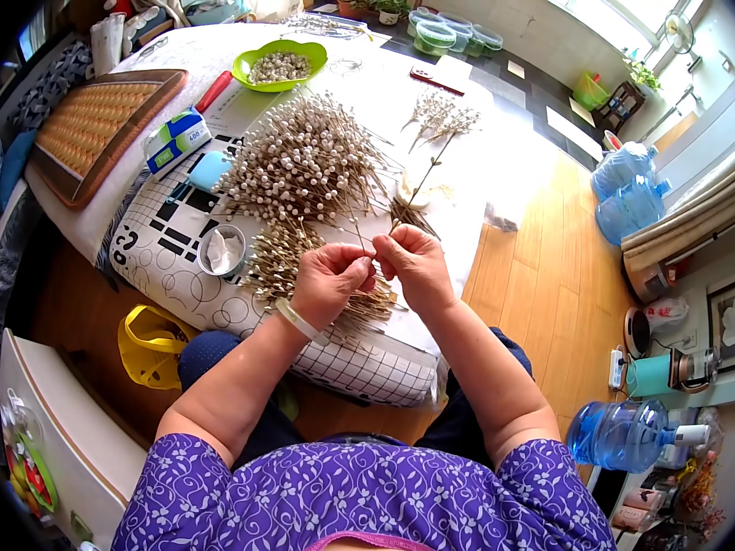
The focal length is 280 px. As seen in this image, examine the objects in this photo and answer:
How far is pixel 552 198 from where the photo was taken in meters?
1.106

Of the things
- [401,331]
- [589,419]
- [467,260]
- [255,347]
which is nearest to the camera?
[255,347]

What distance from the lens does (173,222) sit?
424 millimetres

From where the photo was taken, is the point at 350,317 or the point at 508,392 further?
the point at 350,317

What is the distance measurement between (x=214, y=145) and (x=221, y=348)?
16.40 inches

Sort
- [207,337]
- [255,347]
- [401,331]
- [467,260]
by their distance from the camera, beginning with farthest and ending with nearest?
[467,260]
[401,331]
[207,337]
[255,347]

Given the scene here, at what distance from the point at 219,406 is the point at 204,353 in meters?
0.090

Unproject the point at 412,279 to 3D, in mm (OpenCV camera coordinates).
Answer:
(49, 4, 312)

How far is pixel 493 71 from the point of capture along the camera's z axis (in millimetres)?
1457

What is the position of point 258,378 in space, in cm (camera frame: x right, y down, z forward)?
(-12.0, 11.2, 27.7)

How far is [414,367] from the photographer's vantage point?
1.345ft

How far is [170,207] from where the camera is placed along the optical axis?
43.5 cm

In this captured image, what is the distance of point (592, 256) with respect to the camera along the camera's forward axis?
104.9cm

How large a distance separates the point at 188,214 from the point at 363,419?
68.5 centimetres

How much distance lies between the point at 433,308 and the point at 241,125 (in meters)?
0.533

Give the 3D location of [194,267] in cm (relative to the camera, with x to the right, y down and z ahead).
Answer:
(-28.9, -1.2, 40.5)

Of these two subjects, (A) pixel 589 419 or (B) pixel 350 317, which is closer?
(B) pixel 350 317

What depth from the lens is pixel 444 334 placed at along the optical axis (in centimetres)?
31.7

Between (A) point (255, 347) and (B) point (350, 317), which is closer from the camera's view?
(A) point (255, 347)

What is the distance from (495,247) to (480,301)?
21.8 cm

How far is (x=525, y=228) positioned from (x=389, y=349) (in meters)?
0.898

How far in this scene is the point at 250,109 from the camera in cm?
51.6

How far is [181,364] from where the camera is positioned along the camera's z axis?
0.304m
